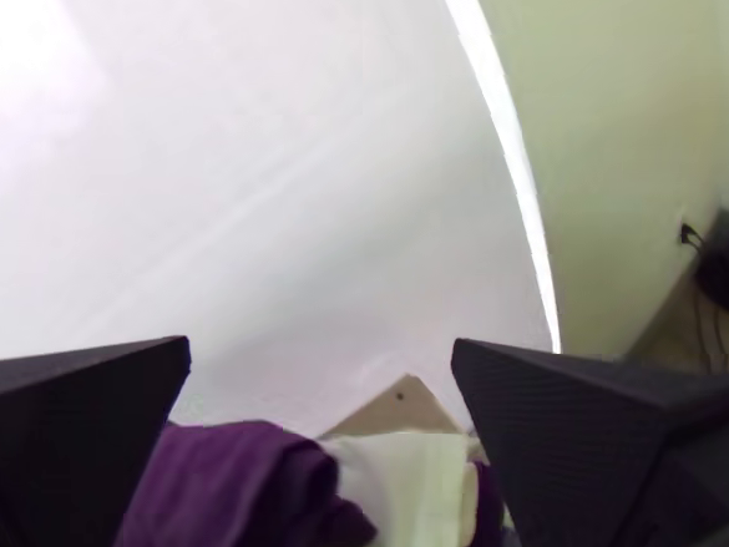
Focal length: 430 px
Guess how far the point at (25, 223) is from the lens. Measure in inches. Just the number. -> 10.8
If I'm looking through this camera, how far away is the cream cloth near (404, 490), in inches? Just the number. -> 7.9
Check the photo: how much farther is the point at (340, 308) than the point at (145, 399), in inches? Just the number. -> 14.7
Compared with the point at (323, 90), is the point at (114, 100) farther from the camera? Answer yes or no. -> No
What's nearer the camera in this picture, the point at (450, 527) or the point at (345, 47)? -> point at (450, 527)
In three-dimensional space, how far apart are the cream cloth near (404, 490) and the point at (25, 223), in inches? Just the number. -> 13.6
